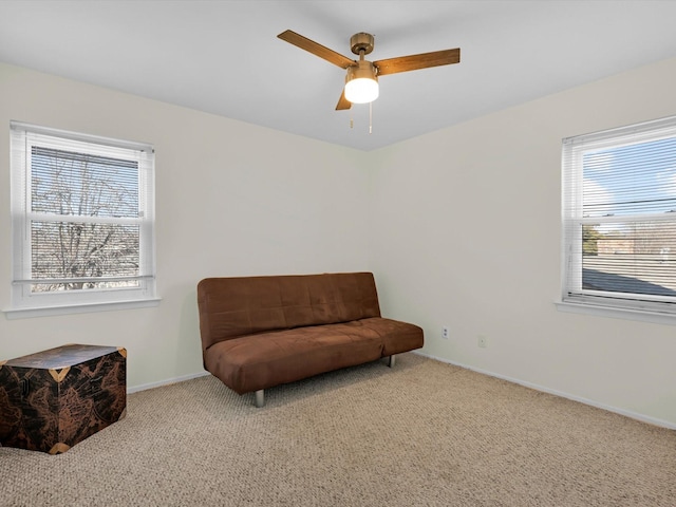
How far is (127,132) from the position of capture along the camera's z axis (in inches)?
112

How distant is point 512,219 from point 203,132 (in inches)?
110

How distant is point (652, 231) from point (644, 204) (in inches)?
7.6

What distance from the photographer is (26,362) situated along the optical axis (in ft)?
6.84

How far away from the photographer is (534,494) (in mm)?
1688

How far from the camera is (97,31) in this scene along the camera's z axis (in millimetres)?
2025

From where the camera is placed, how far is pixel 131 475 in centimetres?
181

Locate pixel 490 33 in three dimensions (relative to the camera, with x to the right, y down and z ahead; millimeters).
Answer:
(853, -1230, 2031)

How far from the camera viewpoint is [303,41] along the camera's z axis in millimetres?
1715

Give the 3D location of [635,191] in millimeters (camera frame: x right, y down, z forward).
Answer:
(2068, -430, 2529)

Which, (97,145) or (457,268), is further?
(457,268)

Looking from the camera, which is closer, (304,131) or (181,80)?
(181,80)

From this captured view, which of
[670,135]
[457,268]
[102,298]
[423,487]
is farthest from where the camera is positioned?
[457,268]

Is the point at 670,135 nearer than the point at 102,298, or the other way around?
the point at 670,135

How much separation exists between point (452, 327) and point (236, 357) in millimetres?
2109

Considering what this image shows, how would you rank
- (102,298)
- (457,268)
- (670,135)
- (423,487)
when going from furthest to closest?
(457,268) > (102,298) > (670,135) > (423,487)

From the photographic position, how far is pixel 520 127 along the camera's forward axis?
9.96ft

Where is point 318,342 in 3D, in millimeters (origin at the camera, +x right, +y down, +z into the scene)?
(-154, 706, 2875)

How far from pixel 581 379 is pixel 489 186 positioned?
5.58 feet

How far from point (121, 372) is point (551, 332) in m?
3.14

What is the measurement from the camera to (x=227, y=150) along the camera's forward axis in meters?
3.36

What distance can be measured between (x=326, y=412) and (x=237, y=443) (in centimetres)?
65

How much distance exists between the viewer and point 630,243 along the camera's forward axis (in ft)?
8.42
